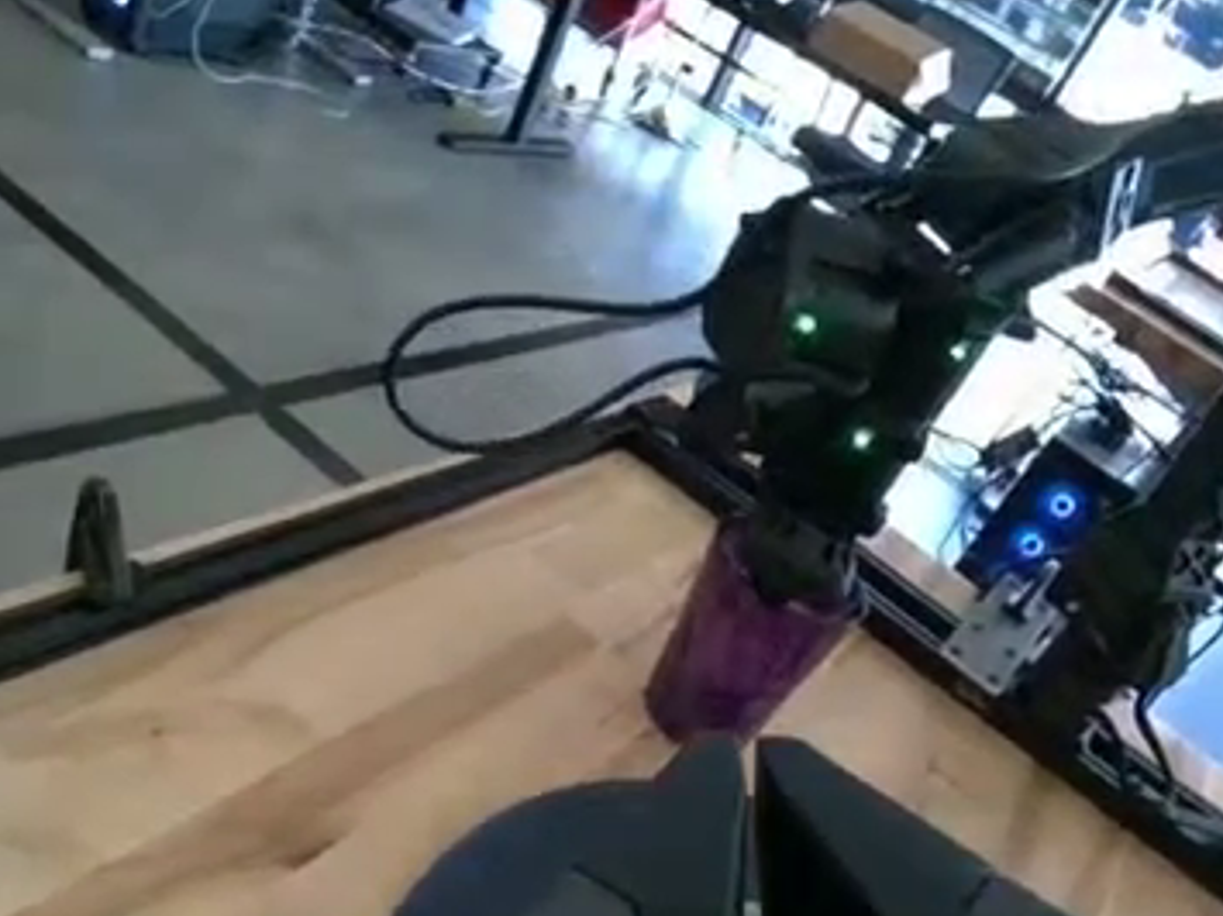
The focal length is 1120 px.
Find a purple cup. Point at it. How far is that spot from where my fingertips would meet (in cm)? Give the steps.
Where the fingertips would meet: pixel (763, 794), depth ≈ 11.0 cm
Purple cup: pixel (745, 645), depth ≈ 56.5 cm
Ahead = object depth − fingertip depth = 56.5 − 11.0 = 45.5 cm
Right of the fingertips ≈ 3.3 cm
Down from the fingertips ≈ 0.5 cm
Straight-line distance = √(ahead² + right² + down²) = √(45.5² + 3.3² + 0.5²) = 45.6 cm
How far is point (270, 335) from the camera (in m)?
2.30
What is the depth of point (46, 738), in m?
0.46
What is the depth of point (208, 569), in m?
0.57
